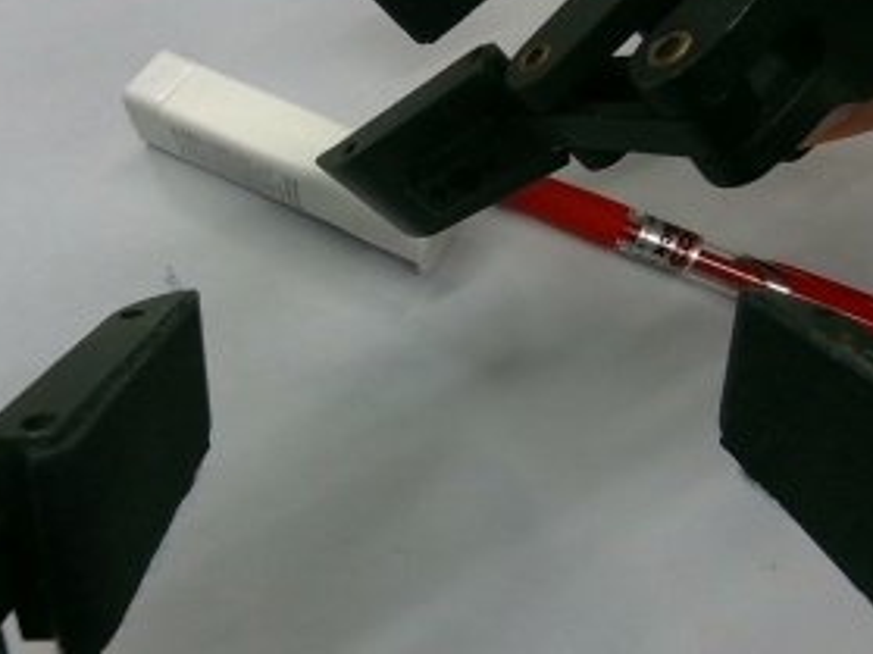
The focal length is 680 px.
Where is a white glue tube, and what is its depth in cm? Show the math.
Position in the image: (229, 129)
Opposite edges: (273, 195), (311, 112)
Size in pixels = √((311 - 273)² + (195 - 112)²) = 91 px
True size ≈ 2.3 cm
Depth = focal length · true size / size in pixels = 680 · 2.3 / 91 = 17.2 cm
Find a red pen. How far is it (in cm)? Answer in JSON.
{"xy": [586, 214], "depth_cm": 17.7}
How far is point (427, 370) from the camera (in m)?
0.162
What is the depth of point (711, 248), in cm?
17.4
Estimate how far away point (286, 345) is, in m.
0.163
